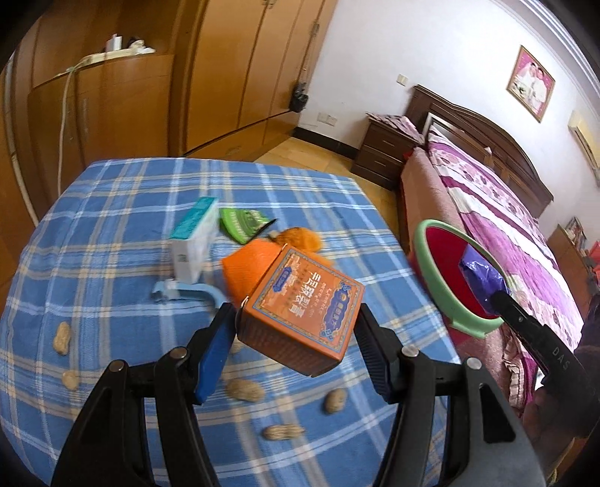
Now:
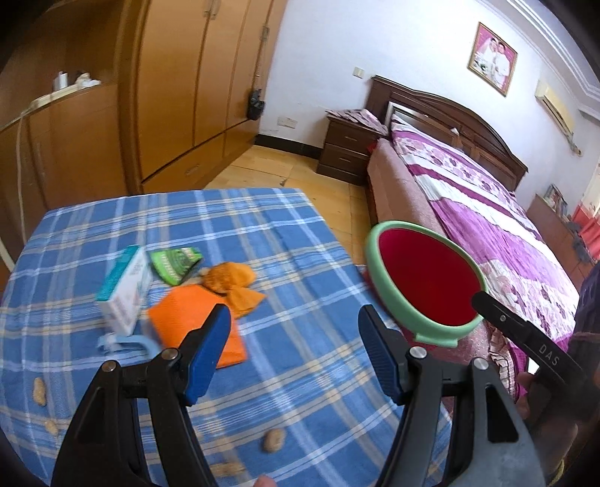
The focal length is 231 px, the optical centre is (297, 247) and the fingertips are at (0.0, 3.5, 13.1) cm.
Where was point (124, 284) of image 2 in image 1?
[201, 228]
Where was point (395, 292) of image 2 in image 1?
[439, 279]
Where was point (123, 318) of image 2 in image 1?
[194, 263]
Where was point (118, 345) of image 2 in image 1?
[177, 292]
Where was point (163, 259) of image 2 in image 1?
[232, 216]
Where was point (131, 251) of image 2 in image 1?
[206, 200]
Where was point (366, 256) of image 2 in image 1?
[415, 246]
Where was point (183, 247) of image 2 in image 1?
[250, 209]
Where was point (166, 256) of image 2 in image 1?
[235, 214]
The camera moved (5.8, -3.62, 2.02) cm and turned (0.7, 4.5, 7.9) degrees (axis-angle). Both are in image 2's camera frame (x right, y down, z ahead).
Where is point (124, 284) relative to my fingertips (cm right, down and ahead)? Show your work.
Match in image 1: (201, 228)
Lens distortion: too large to triangulate
Depth by eye ≈ 17.0 cm
Right of the camera ≈ -16.1 cm
Down from the camera ≈ 3.4 cm
From the fingertips = (right, down, depth) − fingertips = (-16.1, 3.4, 17.0) − (0.0, 3.5, 13.1) = (-16.1, -0.1, 3.9) cm
Between the fingers? no
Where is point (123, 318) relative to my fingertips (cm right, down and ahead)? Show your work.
Match in image 1: (194, 263)
Lens distortion: too large to triangulate
Depth by eye ≈ 16.1 cm
Right of the camera ≈ -16.0 cm
Down from the camera ≈ 6.6 cm
From the fingertips = (right, down, depth) − fingertips = (-16.0, 6.6, 16.1) − (0.0, 3.5, 13.1) = (-16.0, 3.1, 3.0) cm
Between the fingers? no
